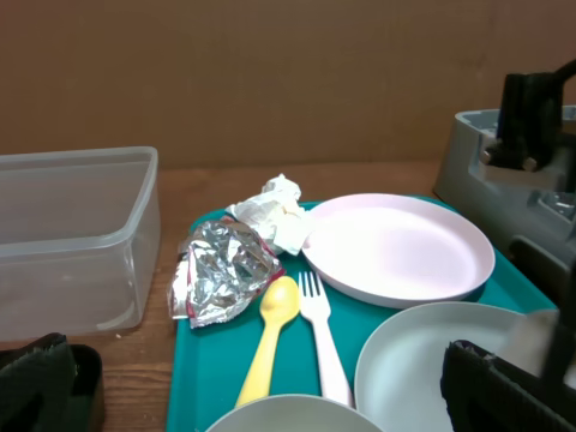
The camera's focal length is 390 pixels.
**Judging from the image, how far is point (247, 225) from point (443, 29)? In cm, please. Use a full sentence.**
From point (247, 225) to point (443, 29) it is 40.2 centimeters.

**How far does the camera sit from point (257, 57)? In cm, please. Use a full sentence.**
Looking through the camera, point (257, 57) is about 54.0 centimeters away.

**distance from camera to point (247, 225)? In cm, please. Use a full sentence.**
Along the camera's viewing axis, point (247, 225) is 37.2 centimeters out.

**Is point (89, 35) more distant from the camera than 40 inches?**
No

